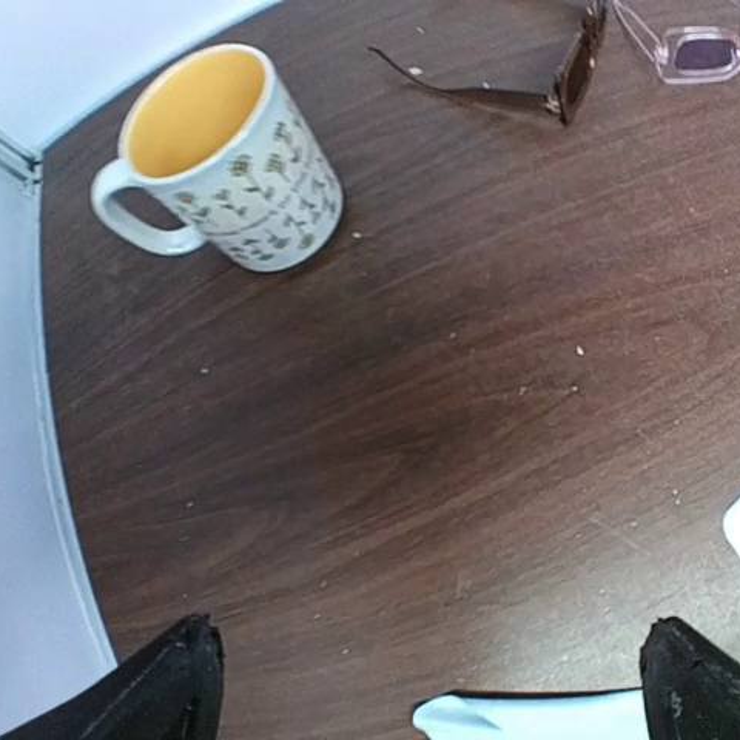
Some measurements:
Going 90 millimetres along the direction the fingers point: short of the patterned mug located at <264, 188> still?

Yes.

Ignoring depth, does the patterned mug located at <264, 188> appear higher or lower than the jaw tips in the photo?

Higher.

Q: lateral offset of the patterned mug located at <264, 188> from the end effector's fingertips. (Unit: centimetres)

8.3 centimetres left.

